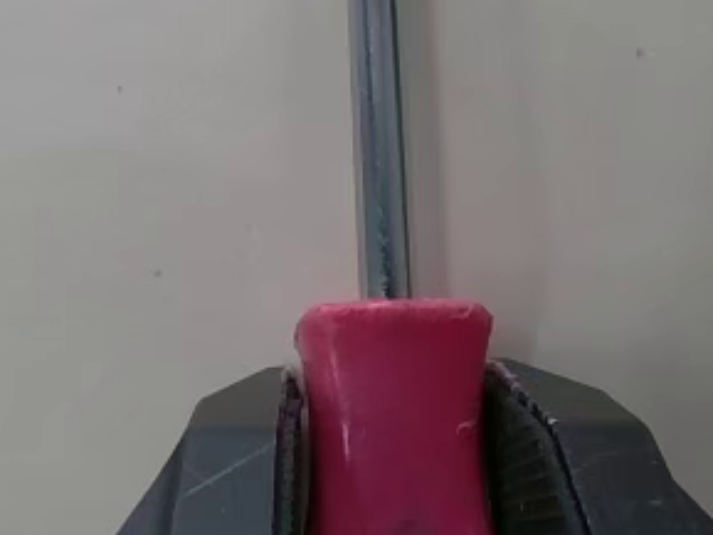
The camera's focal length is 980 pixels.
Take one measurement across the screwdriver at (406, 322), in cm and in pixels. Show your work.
True span ≈ 1.8 cm
Edge pixels: (299, 324), (489, 322)
Span in the image = √((489 - 299)² + (324 - 322)²) = 190 px
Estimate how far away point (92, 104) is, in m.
0.113
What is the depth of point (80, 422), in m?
0.106
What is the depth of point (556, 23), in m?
0.112
